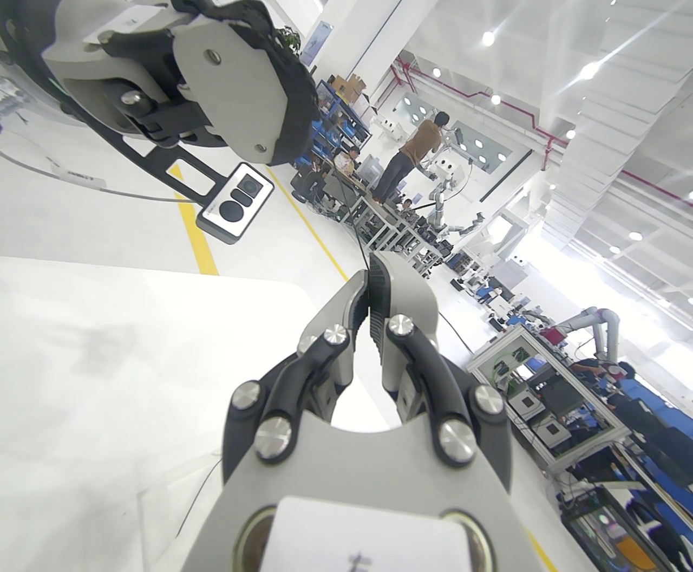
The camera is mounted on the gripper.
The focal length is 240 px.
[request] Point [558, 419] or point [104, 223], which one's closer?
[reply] point [104, 223]
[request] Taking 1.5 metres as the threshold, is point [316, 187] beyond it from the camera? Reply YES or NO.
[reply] YES
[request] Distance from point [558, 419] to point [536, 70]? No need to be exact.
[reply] 5.3 metres
